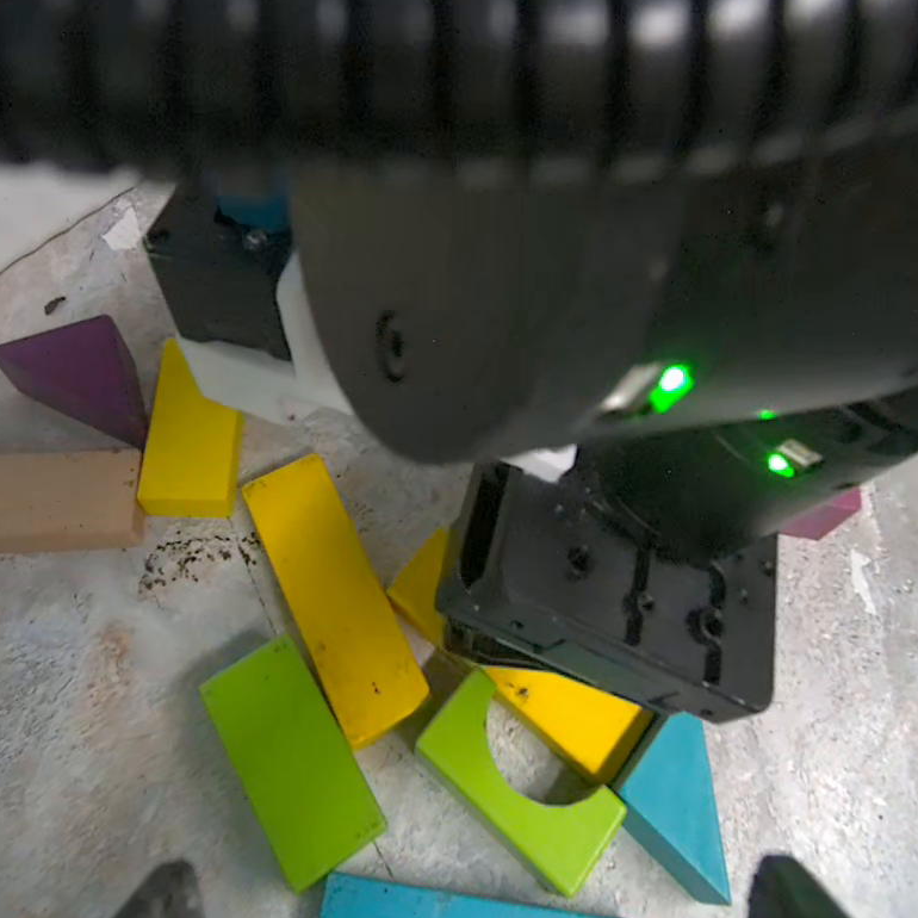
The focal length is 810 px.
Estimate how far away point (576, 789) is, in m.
0.257
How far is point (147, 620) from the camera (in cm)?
26.9
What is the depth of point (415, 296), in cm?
6.7
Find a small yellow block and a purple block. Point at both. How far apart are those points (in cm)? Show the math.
Small yellow block: pixel (192, 457), depth ~ 27.8 cm
Purple block: pixel (73, 367), depth ~ 27.2 cm
Offset in the image plane ~ 4.8 cm
Depth offset = 27.8 - 27.2 = 0.6 cm
Straight-line distance = sqrt(offset in the image plane**2 + depth offset**2) = sqrt(4.8**2 + 0.6**2) = 4.8 cm
